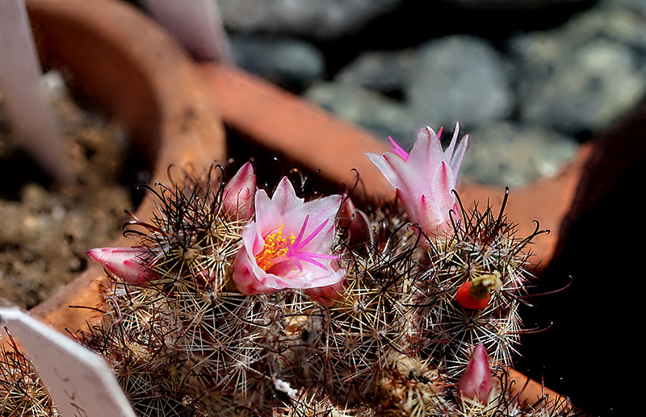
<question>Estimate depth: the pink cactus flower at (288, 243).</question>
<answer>17.0 cm</answer>
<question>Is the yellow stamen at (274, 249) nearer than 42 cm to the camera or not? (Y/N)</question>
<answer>Y</answer>
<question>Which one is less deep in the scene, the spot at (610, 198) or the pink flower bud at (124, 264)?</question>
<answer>the pink flower bud at (124, 264)</answer>
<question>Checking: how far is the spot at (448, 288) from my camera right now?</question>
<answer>17.5 cm</answer>
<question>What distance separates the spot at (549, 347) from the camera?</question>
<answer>22.7 cm</answer>
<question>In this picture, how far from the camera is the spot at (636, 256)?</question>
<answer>24.5 cm</answer>
